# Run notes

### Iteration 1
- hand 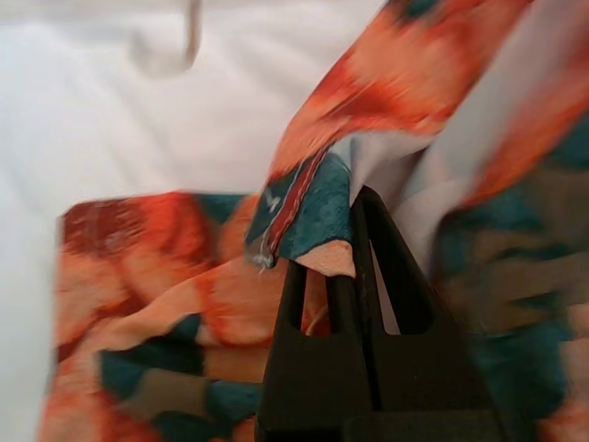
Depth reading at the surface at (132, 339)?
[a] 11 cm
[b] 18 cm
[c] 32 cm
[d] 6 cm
b

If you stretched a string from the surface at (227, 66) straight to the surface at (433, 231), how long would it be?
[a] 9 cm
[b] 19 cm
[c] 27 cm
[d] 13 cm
d

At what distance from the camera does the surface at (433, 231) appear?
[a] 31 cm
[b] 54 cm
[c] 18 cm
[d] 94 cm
c

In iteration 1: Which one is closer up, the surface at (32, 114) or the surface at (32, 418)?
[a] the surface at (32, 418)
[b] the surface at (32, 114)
a


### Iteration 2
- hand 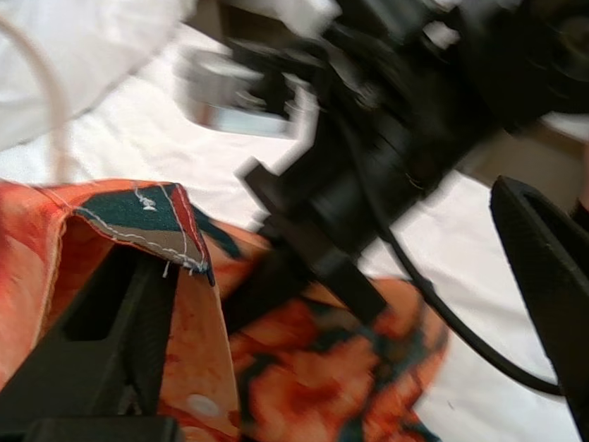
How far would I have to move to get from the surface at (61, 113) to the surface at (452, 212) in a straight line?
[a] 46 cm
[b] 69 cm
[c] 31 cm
b

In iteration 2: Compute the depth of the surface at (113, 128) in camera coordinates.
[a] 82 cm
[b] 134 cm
a


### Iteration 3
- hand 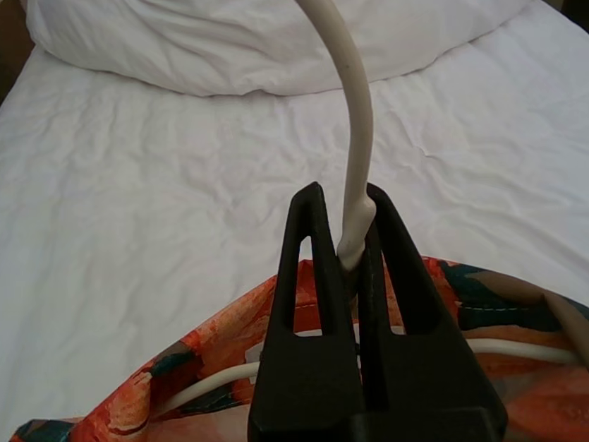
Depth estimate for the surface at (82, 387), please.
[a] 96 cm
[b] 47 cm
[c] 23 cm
b


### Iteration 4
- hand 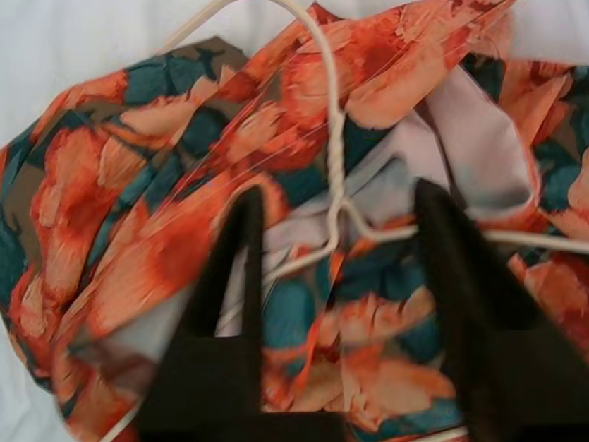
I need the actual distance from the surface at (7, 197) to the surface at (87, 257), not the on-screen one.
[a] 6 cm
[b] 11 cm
a

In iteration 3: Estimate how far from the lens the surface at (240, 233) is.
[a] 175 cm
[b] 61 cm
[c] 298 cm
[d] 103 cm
b

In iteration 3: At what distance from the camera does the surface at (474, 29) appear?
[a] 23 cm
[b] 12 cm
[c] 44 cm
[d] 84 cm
d

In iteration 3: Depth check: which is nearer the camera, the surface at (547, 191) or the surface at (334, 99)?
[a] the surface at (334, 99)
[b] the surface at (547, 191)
b

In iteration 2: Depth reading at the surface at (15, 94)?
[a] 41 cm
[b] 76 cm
b

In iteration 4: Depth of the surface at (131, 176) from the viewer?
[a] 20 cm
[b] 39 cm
a

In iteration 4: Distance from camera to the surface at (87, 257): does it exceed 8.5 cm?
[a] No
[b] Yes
b

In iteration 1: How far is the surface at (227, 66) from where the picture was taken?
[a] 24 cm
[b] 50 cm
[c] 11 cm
a

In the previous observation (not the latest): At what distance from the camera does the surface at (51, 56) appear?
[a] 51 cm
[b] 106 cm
b

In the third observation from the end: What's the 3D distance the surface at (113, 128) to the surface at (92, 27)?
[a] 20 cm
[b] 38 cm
a

